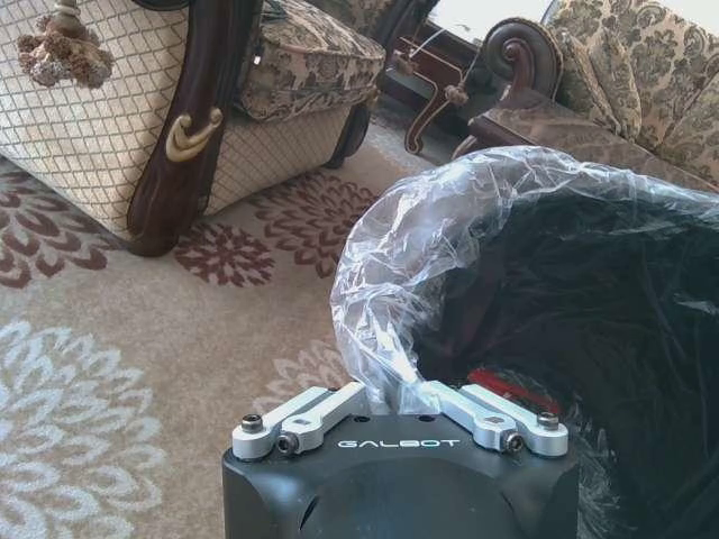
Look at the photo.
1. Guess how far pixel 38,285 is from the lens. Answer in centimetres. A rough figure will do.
71 centimetres.
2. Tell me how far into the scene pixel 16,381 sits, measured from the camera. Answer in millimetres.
586 millimetres.
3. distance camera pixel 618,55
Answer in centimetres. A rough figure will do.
162 centimetres.
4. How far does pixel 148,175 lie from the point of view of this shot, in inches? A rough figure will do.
28 inches.
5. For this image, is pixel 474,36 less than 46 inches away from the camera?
No.
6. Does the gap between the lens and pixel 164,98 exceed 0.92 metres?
No.
